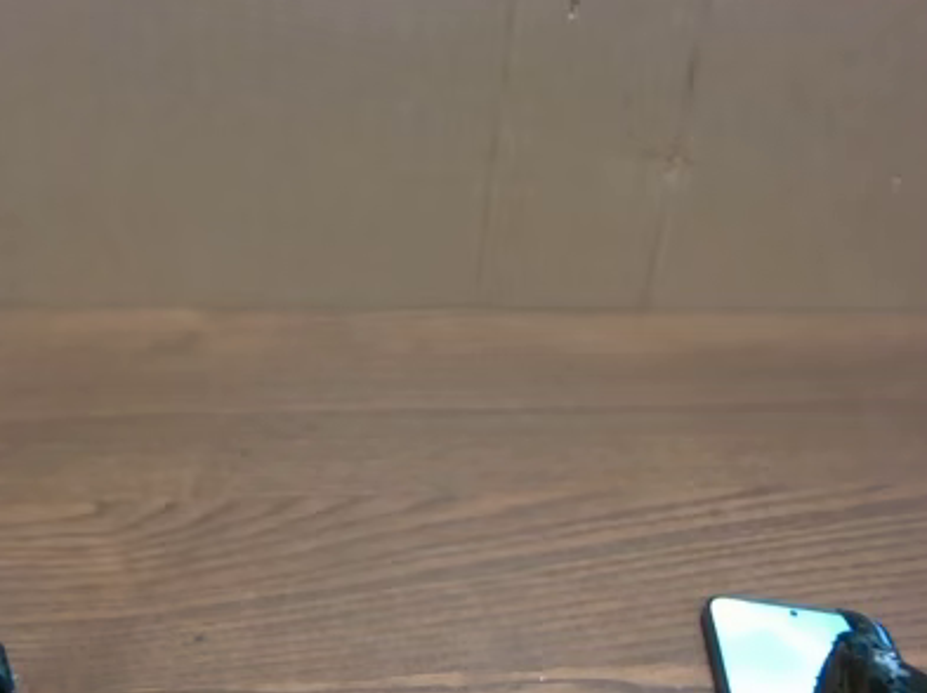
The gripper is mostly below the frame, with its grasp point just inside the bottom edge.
Depth to the phone, please. [mm] A rough figure will do. Don't use digits.
Three hundred twenty-two millimetres
Relative to my gripper, is the phone on the left or the right?
Right
